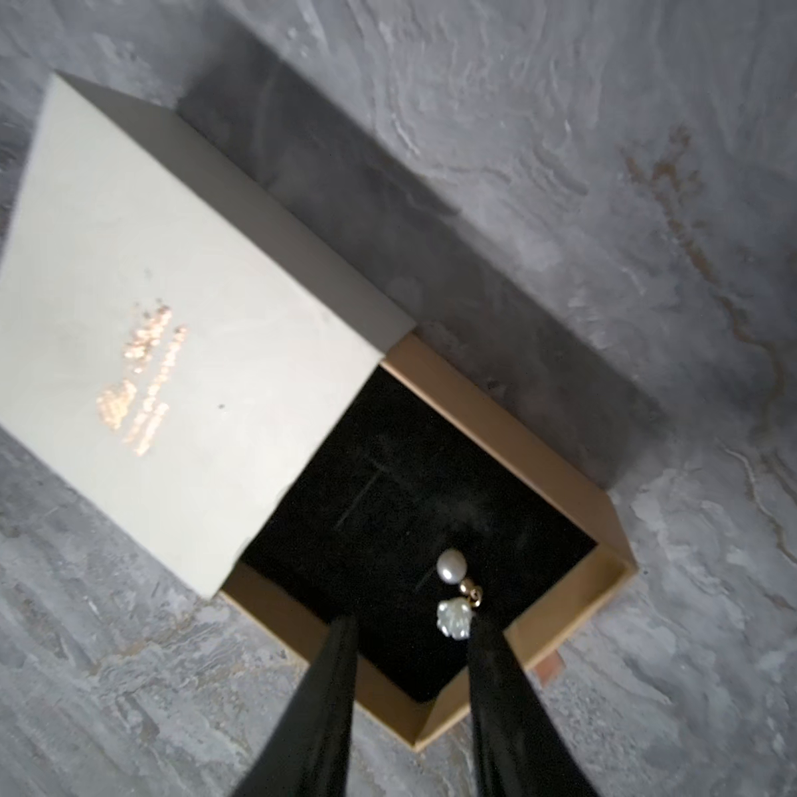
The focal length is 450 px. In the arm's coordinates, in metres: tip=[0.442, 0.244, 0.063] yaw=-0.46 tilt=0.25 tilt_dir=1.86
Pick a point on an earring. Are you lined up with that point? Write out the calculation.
Earring: pixel (456, 612)
Going straight down, the gripper lands at: (440, 548)
Error right in the image ≈ 0.006 m
Error up in the image ≈ -0.018 m
Image right, in the arm's axes = (cos(yaw), sin(yaw)) = (cos(-0.46), sin(-0.46)) = (0.896, -0.444)
Image up, in the arm's axes = (-sin(yaw), cos(yaw)) = (0.444, 0.896)
Move = error right * image right + error up * image up = 0.006 * (0.896, -0.444) + (-0.018) * (0.444, 0.896) = (-0.003, -0.019) m
New position = tip + move = (0.442, 0.244) + (-0.003, -0.019) = (0.439, 0.225) m
Distance to move = sqrt((-0.003)^2 + (-0.019)^2) = 0.019 m
Lined up (within 0.02 m)? 0.019 < 0.02, so yes
